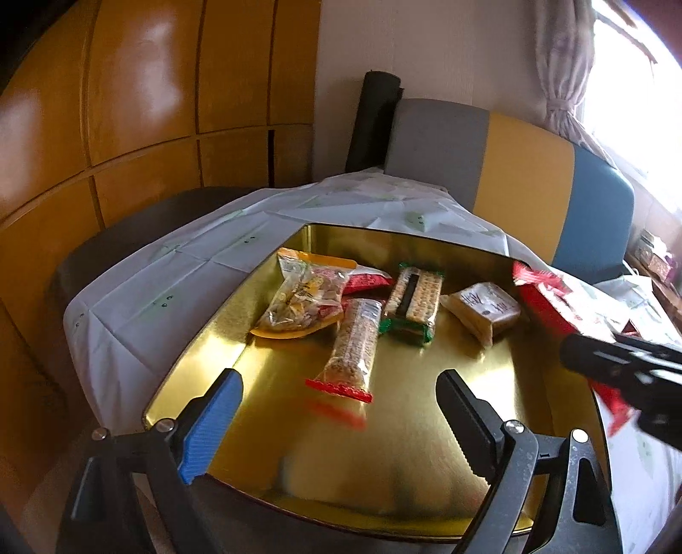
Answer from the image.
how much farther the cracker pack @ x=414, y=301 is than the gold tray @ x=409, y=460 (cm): 10.3
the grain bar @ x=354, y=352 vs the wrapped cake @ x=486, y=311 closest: grain bar
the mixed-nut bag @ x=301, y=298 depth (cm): 22.3
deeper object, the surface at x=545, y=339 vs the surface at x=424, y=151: surface at x=424, y=151
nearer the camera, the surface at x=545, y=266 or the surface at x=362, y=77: surface at x=545, y=266
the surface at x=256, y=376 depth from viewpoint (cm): 18.6
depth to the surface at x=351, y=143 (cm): 102.3
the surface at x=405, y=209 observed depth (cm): 46.4
